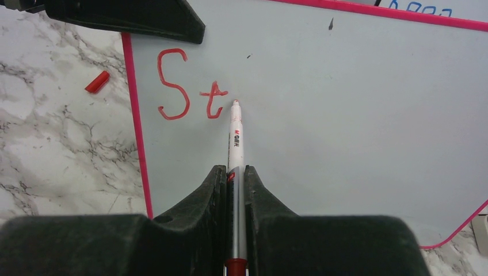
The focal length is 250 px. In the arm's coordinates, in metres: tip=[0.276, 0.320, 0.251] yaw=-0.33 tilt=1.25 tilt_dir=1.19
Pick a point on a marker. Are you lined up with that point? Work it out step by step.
Marker: at (234, 168)
Spot straight below the gripper: (217, 210)
Offset right in the picture ~ -0.003 m
Offset up in the picture ~ -0.002 m
Picture right, in the arm's axes = (cos(yaw), sin(yaw)) = (cos(-0.33), sin(-0.33)) = (0.946, -0.324)
Picture up, in the arm's axes = (-sin(yaw), cos(yaw)) = (0.324, 0.946)
Move = offset right * picture right + offset up * picture up = -0.003 * (0.946, -0.324) + (-0.002) * (0.324, 0.946) = (-0.003, -0.001) m
Target = tip + move = (0.276, 0.320) + (-0.003, -0.001) = (0.273, 0.319) m
Distance to move = sqrt((-0.003)**2 + (-0.001)**2) = 0.003 m
Lined up (within 0.02 m)? 0.003 < 0.02, so yes
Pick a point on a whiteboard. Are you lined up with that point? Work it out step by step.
Whiteboard: at (361, 95)
Spot straight below the gripper: (217, 210)
Offset right in the picture ~ 0.108 m
Offset up in the picture ~ 0.074 m
Picture right, in the arm's axes = (cos(yaw), sin(yaw)) = (cos(-0.33), sin(-0.33)) = (0.946, -0.324)
Picture up, in the arm's axes = (-sin(yaw), cos(yaw)) = (0.324, 0.946)
Move = offset right * picture right + offset up * picture up = 0.108 * (0.946, -0.324) + 0.074 * (0.324, 0.946) = (0.126, 0.035) m
Target = tip + move = (0.276, 0.320) + (0.126, 0.035) = (0.402, 0.355) m
Distance to move = sqrt(0.126**2 + 0.035**2) = 0.131 m
Lined up (within 0.02 m)? 0.131 >= 0.02, so no
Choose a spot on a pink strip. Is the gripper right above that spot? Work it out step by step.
Pink strip: at (126, 35)
Spot straight below the gripper: (217, 210)
Offset right in the picture ~ -0.078 m
Offset up in the picture ~ 0.092 m
Picture right, in the arm's axes = (cos(yaw), sin(yaw)) = (cos(-0.33), sin(-0.33)) = (0.946, -0.324)
Picture up, in the arm's axes = (-sin(yaw), cos(yaw)) = (0.324, 0.946)
Move = offset right * picture right + offset up * picture up = -0.078 * (0.946, -0.324) + 0.092 * (0.324, 0.946) = (-0.044, 0.112) m
Target = tip + move = (0.276, 0.320) + (-0.044, 0.112) = (0.232, 0.432) m
Distance to move = sqrt((-0.044)**2 + 0.112**2) = 0.120 m
Lined up (within 0.02 m)? 0.120 >= 0.02, so no
